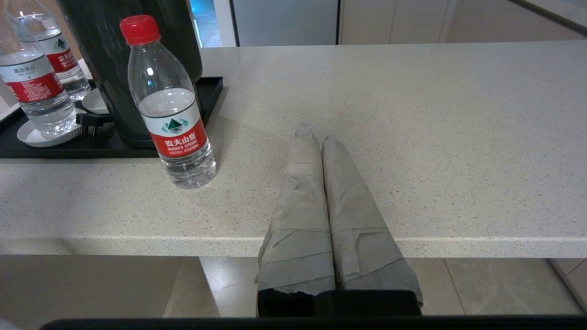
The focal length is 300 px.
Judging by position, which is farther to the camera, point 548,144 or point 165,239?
point 548,144

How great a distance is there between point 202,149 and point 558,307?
1.422 m

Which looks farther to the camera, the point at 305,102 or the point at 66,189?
the point at 305,102

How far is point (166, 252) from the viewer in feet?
1.143

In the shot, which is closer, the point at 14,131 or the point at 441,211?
the point at 441,211

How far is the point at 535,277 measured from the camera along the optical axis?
1.156 meters

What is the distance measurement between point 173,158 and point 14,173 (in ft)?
0.920

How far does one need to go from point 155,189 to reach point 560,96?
2.296 ft

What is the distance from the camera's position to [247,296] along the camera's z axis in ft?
3.593

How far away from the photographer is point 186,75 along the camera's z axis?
1.040ft

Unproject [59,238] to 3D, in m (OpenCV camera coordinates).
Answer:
(-0.276, 0.088, 0.342)

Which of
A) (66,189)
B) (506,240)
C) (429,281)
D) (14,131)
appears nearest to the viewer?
(506,240)

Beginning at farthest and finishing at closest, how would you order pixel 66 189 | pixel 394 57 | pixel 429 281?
pixel 429 281 → pixel 394 57 → pixel 66 189

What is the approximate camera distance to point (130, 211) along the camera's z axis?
365mm

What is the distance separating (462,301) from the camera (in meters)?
1.103

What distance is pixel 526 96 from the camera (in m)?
0.530

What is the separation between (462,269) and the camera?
1185mm

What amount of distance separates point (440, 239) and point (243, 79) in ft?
1.560

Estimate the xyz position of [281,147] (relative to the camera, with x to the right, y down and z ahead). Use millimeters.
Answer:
(-19, -25, 443)

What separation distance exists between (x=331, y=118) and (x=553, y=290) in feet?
4.134

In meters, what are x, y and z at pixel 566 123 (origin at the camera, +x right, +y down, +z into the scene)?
(0.440, -0.065, 0.469)

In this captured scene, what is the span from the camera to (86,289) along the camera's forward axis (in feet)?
2.278

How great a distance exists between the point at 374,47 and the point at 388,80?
18.7 cm
